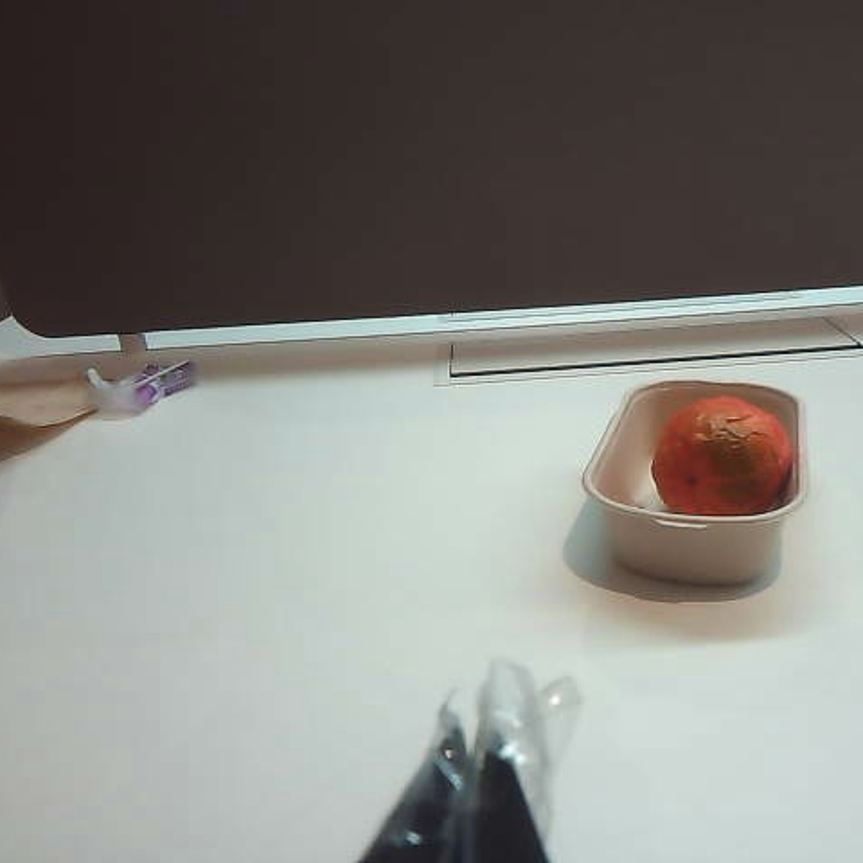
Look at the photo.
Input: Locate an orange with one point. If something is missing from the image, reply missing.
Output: (x=723, y=455)
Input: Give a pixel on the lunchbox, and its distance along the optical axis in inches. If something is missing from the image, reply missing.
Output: (x=696, y=536), 15 in
